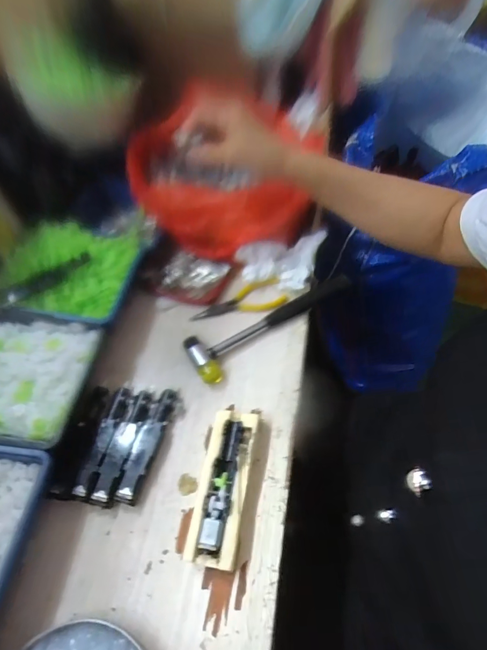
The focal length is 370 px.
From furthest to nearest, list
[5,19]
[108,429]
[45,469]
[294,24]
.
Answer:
[5,19], [294,24], [108,429], [45,469]

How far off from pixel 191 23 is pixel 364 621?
2.603 feet

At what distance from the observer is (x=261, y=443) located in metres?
0.39

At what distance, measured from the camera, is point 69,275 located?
1.584 feet

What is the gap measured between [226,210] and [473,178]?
0.33 metres

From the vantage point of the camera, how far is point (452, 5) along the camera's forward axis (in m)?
0.81

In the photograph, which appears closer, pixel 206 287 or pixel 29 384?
pixel 29 384

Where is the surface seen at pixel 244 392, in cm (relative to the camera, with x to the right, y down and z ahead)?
(0.2, 7.9, 43.2)

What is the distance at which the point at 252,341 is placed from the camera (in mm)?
463

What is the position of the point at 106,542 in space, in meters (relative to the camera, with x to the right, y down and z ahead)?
(-0.132, 0.210, 0.358)

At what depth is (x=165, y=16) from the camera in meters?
0.56

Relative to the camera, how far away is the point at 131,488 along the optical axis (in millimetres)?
365

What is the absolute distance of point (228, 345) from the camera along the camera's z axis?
0.46 metres

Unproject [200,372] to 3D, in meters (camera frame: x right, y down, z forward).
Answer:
(-0.050, 0.056, 0.431)

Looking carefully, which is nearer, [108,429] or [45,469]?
[45,469]

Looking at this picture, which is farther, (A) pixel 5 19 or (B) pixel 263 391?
(A) pixel 5 19

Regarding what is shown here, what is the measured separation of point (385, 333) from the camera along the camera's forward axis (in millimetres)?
766

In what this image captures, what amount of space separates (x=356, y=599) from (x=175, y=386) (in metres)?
0.30

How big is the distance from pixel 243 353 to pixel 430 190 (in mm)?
277

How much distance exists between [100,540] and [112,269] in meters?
0.31

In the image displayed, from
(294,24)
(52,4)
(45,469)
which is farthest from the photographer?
(52,4)

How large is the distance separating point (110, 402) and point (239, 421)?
0.15 meters

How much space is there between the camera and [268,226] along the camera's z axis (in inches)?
19.03
